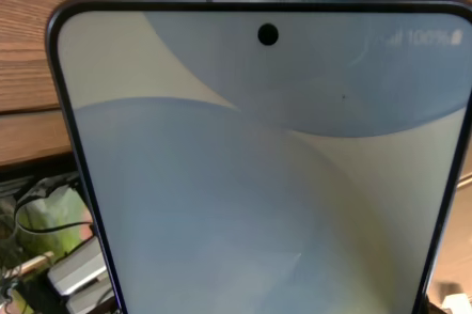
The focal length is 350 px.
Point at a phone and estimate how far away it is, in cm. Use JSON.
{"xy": [269, 118], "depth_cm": 6.3}
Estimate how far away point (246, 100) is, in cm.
6.2
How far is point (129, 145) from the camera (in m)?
0.067
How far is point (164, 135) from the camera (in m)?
0.065
